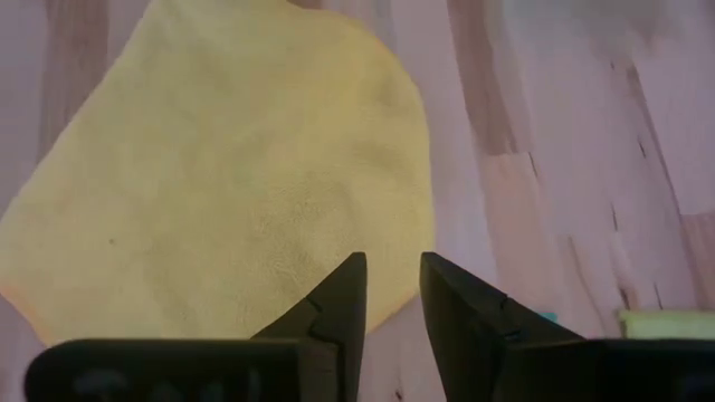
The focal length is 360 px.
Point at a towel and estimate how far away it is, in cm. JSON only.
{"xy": [235, 168], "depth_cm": 25.1}
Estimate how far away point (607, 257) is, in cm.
23.6
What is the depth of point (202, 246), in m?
0.240
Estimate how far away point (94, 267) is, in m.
0.237
